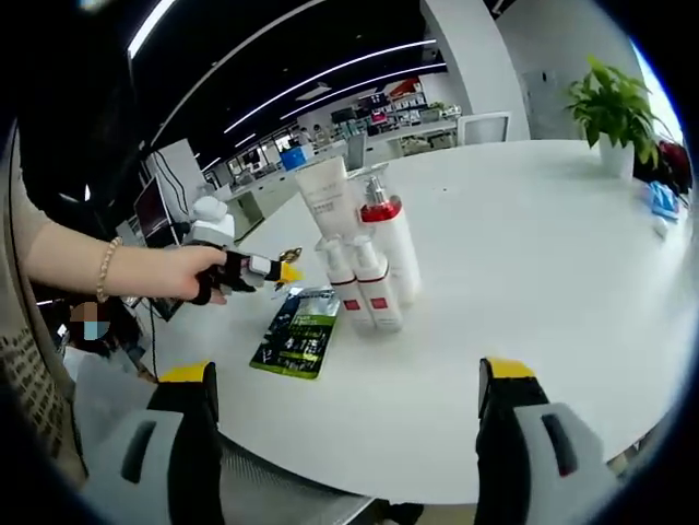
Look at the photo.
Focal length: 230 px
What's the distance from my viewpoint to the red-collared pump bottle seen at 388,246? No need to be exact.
About 0.23 m from the camera.

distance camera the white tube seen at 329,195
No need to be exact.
Depth: 0.23 m.

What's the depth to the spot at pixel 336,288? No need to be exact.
0.23 m.

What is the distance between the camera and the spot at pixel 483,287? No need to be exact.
I'd estimate 0.25 m.

